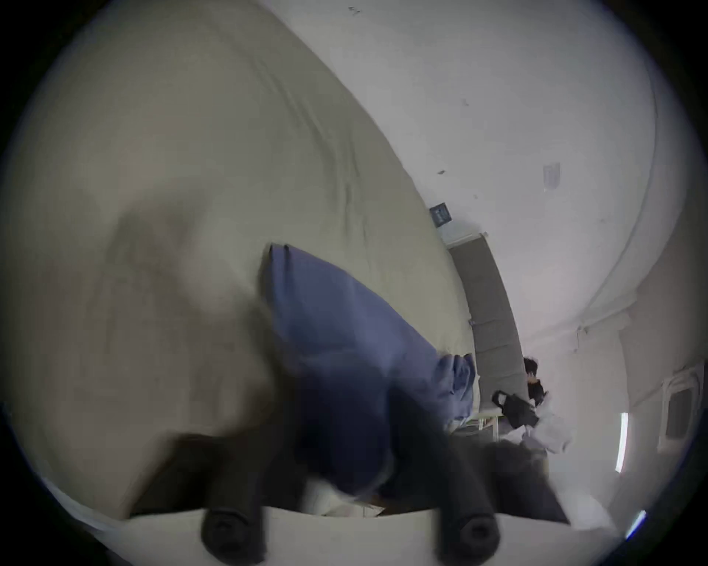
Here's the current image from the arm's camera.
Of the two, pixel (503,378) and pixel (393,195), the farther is pixel (503,378).
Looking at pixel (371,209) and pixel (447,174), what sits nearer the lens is pixel (371,209).
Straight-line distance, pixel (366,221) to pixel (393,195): 24.4 centimeters.
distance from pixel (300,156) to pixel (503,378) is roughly 123.4 centimeters
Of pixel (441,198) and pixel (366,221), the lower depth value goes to pixel (366,221).
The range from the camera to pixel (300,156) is 17.4 centimeters.
